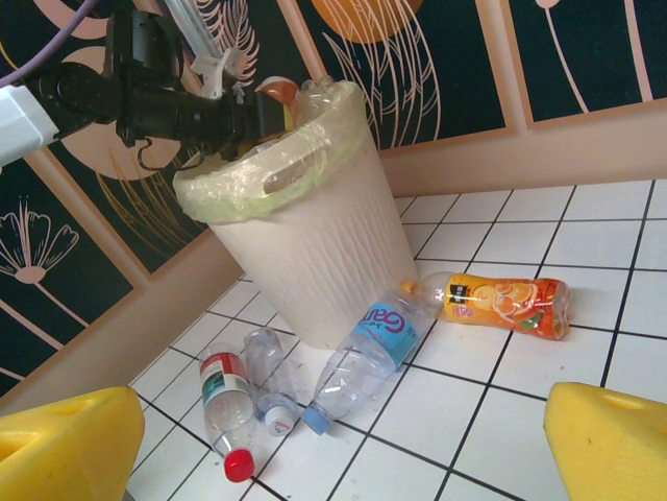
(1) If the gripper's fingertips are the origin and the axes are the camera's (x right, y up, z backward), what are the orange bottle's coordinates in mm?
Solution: [185, -18, -352]
